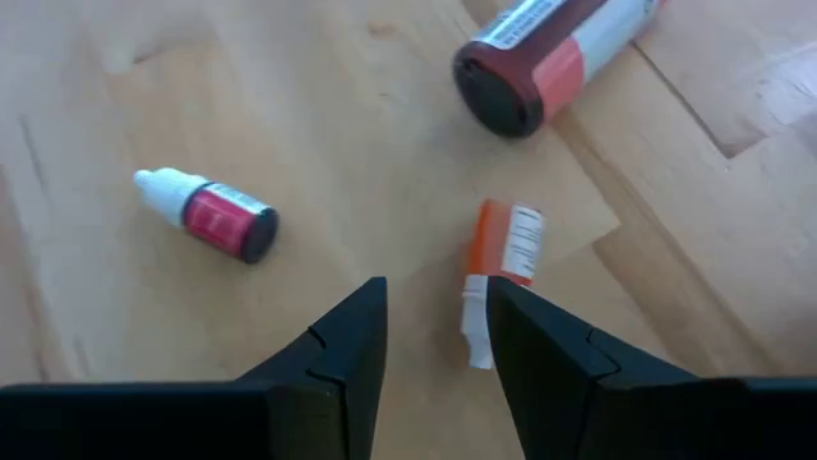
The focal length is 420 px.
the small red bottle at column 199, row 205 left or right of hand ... Left
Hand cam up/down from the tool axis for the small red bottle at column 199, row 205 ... Up
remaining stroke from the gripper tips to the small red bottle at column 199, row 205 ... 2 cm
